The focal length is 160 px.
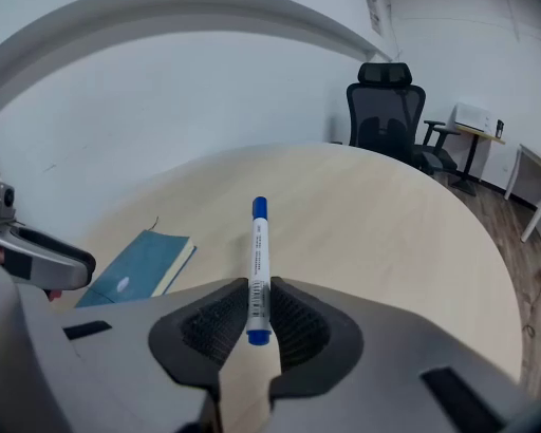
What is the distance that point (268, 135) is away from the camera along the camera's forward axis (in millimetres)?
874

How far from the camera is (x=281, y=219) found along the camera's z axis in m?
0.266

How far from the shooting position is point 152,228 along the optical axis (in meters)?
0.288

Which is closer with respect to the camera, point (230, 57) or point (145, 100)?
point (145, 100)

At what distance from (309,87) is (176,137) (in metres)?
0.944

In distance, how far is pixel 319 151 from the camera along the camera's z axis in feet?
1.658

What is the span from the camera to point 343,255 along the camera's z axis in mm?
196

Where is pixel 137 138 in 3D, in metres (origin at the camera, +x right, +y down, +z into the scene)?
(-0.533, -0.300, 0.472)

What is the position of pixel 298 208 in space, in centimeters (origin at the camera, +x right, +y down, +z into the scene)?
(5.0, -1.4, 28.3)

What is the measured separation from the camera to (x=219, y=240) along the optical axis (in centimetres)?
24.5

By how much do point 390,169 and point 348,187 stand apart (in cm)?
16.5

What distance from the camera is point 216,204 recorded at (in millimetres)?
329

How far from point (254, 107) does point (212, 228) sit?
76.6 centimetres

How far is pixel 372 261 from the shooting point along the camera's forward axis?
0.181 metres

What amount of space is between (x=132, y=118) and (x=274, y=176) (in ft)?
2.006

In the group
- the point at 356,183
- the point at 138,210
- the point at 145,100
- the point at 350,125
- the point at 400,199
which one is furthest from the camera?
the point at 350,125

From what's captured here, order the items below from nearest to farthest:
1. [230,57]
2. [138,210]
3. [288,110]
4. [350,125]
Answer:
[138,210]
[230,57]
[288,110]
[350,125]

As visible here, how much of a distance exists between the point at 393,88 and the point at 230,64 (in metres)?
1.047

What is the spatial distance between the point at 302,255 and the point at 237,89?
823 mm

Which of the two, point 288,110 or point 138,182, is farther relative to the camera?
point 288,110

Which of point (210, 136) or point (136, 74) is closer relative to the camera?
point (136, 74)

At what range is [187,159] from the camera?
0.652m

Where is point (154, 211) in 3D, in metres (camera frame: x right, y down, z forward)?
(-0.287, -0.006, 0.342)
